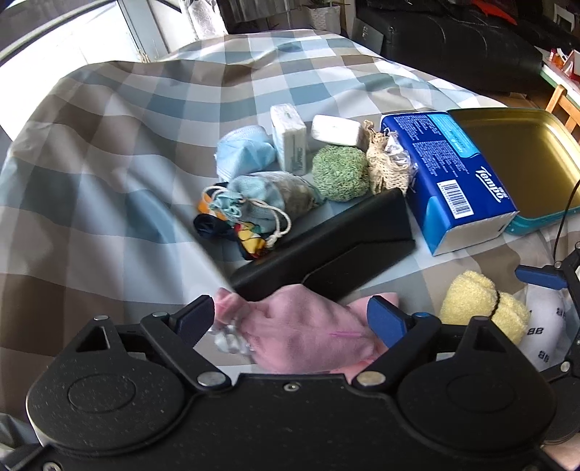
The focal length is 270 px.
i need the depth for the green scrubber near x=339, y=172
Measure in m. 0.248 metres
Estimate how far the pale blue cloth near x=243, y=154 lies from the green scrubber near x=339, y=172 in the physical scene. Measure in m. 0.099 metres
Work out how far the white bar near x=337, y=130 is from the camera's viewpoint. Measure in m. 0.261 metres
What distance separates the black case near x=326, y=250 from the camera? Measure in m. 0.209 metres
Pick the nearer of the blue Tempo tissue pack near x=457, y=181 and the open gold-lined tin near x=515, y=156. the blue Tempo tissue pack
